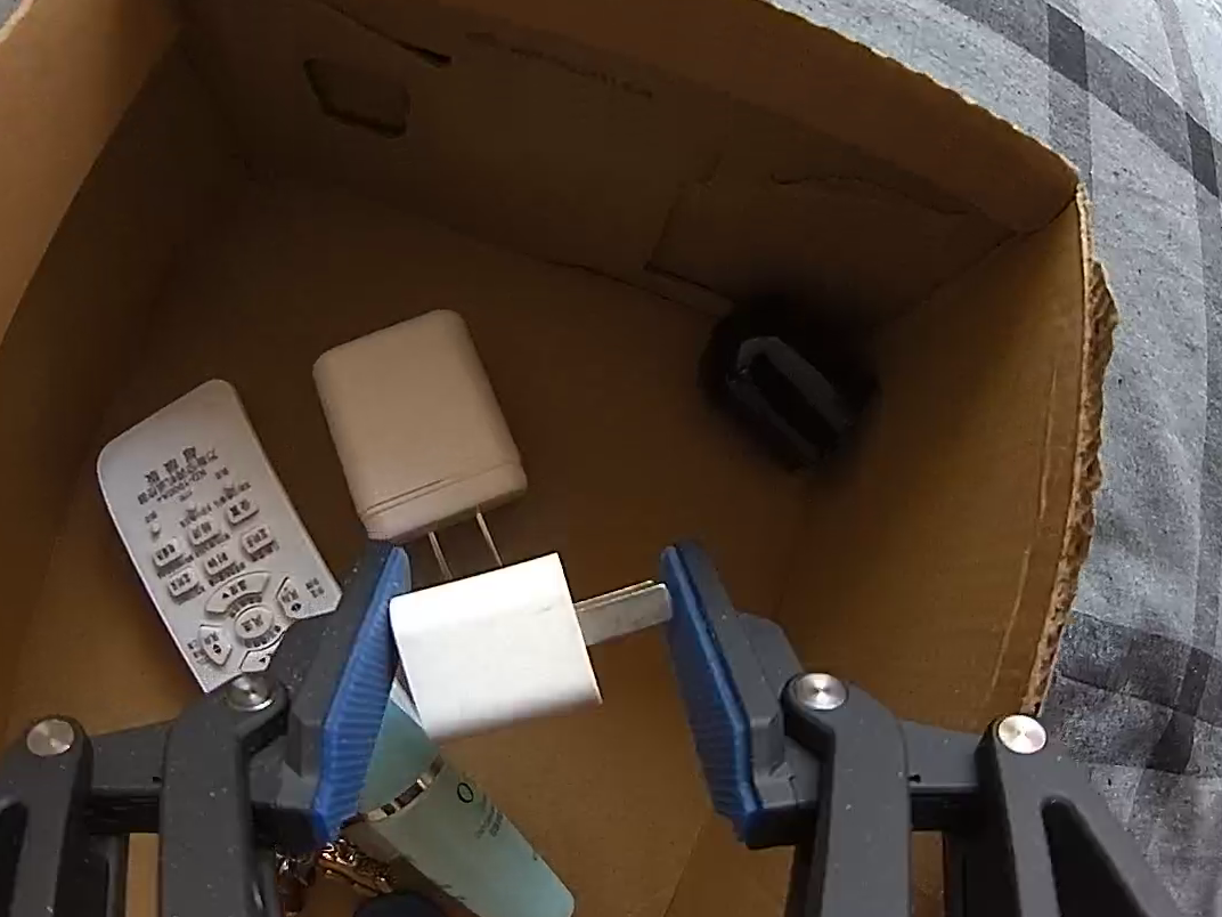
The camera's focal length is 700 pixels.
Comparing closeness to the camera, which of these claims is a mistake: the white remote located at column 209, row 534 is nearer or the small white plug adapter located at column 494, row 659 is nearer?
The white remote is nearer.
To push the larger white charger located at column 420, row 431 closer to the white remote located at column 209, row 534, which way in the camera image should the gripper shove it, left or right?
Left.
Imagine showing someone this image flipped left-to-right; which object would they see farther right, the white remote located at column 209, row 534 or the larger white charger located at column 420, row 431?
The white remote.
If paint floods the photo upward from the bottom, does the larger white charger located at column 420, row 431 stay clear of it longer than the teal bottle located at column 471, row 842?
Yes.
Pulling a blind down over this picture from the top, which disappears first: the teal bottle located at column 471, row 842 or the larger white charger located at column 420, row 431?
The larger white charger.
